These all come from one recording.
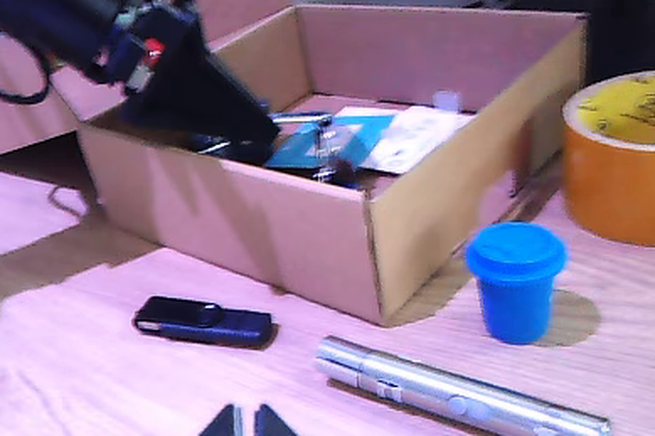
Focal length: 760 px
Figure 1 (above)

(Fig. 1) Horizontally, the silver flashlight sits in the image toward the right.
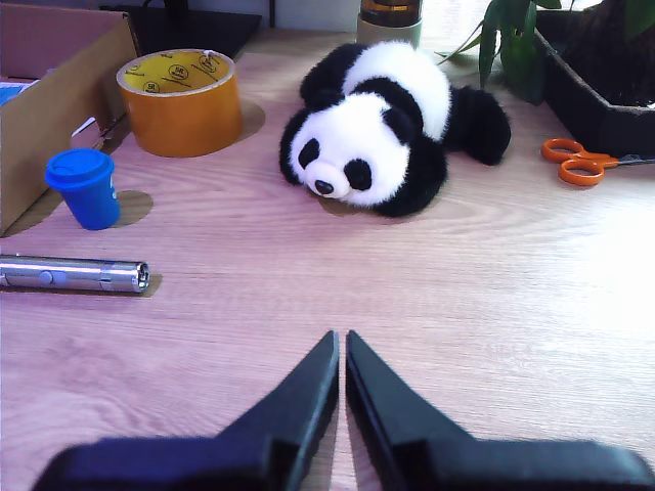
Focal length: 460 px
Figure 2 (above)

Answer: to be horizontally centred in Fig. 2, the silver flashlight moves right.
